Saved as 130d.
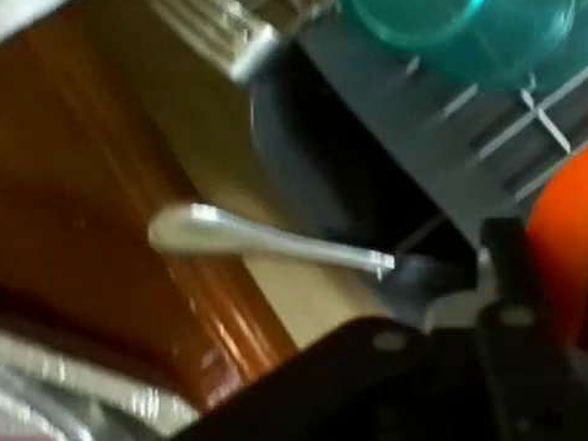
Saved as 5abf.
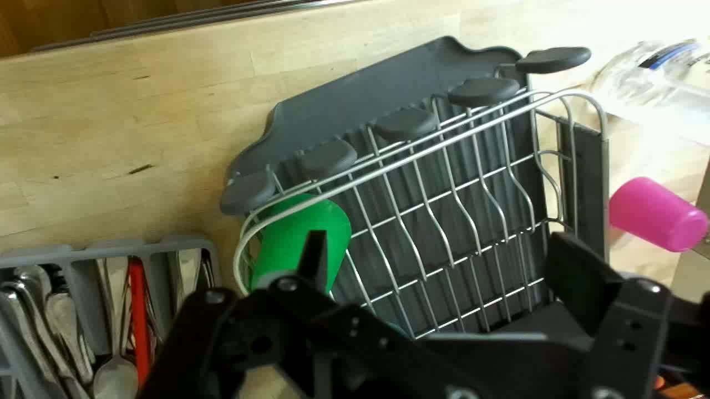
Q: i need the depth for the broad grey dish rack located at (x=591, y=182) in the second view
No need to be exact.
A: I'd estimate 38 cm.
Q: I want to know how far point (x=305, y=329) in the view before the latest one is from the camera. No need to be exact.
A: Roughly 50 cm.
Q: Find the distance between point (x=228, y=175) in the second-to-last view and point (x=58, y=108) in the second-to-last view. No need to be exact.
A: I'd say 12 cm.
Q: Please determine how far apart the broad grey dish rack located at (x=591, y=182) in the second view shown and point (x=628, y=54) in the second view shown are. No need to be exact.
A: My estimate is 16 cm.
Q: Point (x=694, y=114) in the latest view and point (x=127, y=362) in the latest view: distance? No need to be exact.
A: Just about 63 cm.
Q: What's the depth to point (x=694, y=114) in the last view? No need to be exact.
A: Roughly 41 cm.
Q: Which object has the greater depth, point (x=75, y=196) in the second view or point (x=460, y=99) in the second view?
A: The more distant is point (x=75, y=196) in the second view.
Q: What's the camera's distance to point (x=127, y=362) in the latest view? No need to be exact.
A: Looks like 42 cm.
